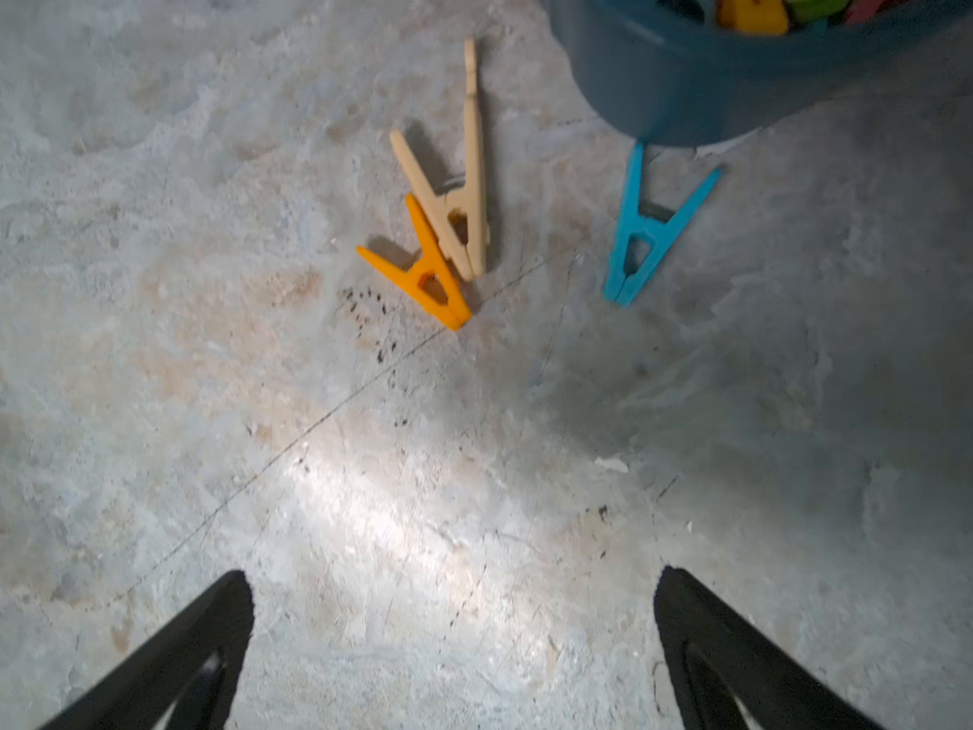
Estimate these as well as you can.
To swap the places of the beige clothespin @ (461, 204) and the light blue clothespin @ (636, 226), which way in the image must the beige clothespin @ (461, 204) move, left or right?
right

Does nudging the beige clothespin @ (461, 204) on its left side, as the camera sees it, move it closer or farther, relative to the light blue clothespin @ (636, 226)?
closer

